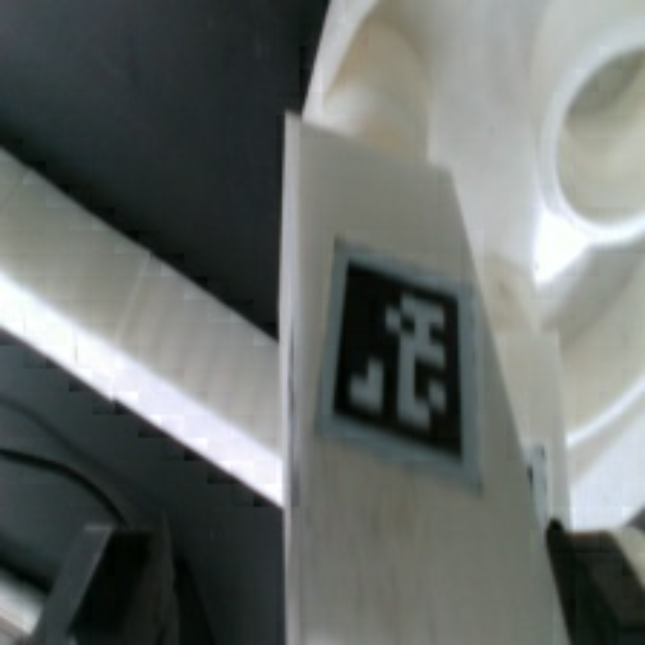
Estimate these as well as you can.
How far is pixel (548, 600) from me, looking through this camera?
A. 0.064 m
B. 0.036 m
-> A
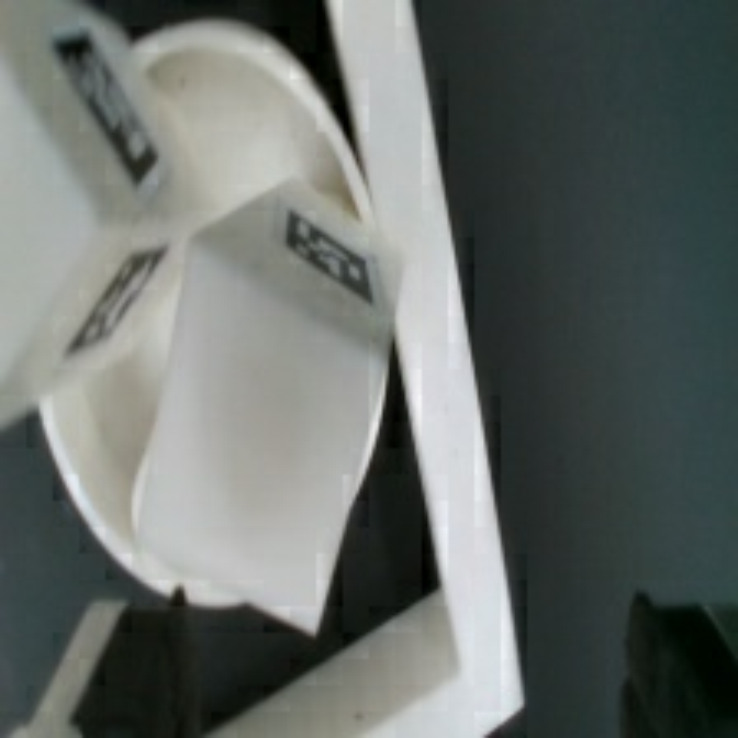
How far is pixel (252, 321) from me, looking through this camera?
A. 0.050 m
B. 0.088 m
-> B
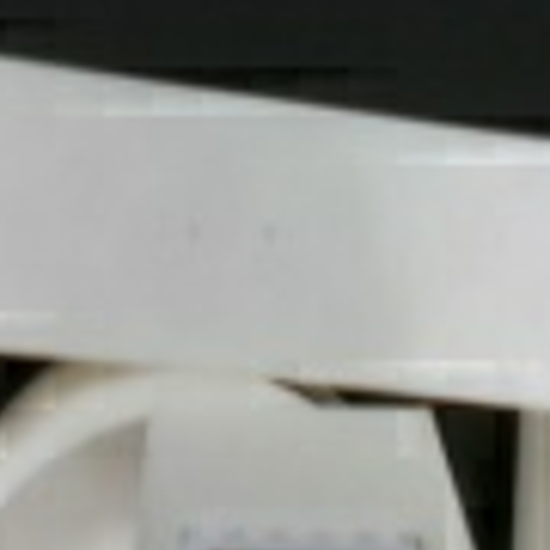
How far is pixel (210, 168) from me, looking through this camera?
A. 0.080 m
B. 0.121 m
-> B
